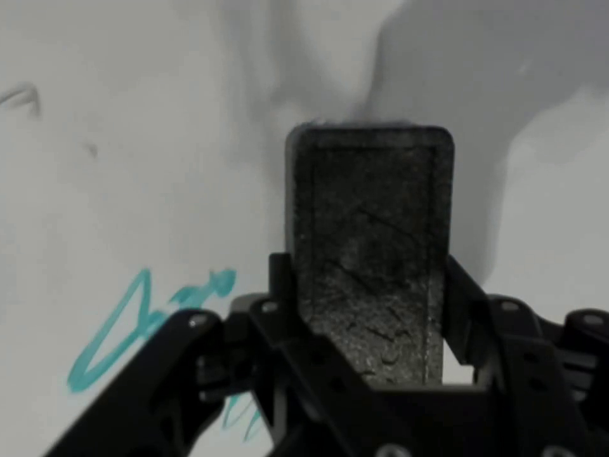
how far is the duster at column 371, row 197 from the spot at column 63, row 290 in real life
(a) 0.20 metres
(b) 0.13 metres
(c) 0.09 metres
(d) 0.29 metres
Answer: (b)
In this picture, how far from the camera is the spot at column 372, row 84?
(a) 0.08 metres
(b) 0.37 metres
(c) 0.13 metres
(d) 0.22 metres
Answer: (d)
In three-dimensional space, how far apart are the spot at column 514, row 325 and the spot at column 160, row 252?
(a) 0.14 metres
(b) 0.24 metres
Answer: (a)
